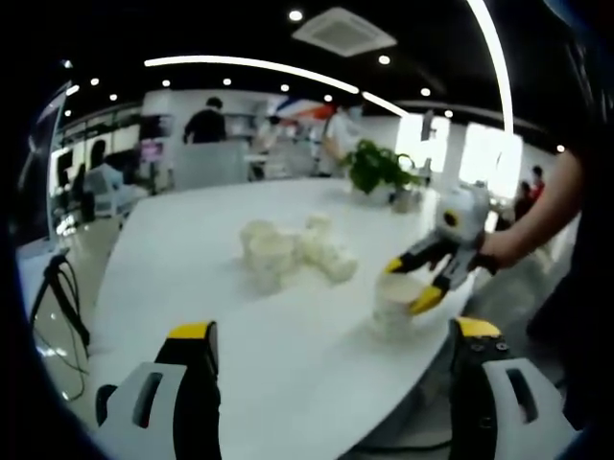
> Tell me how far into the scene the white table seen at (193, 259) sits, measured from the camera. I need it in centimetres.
38.2 cm
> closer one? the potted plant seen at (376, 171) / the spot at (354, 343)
The spot at (354, 343)
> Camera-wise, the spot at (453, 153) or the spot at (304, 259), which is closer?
The spot at (304, 259)
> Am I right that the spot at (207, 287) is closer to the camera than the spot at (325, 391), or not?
No
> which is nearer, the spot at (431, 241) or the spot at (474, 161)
The spot at (431, 241)
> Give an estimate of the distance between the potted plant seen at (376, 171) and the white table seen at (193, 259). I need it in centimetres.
76.4 cm
